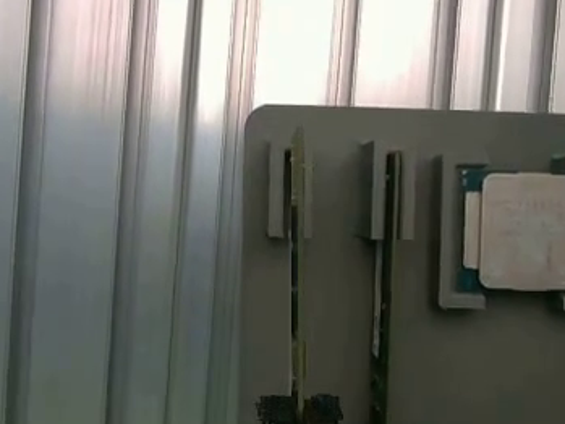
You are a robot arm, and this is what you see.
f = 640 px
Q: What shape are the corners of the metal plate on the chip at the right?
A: Rounded
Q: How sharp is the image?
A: The image is somewhat soft and grainy, without much crisp detail.
Q: At what distance from the camera does pixel <394, 233> appear? In centimeters, please.
A: 22.0 cm
Q: i need the depth for pixel <146, 376>
In centimeters, please.
A: 25.0 cm
Q: Need depth of the CPU at <528, 232> from the camera. In centimeters, please.
A: 23.6 cm
Q: Looking at this photo, what's the depth of pixel <361, 133>? In centimeters, please.
A: 24.6 cm
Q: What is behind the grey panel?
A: Behind the panel is a ridged, silvery surface that looks like corrugated metal.
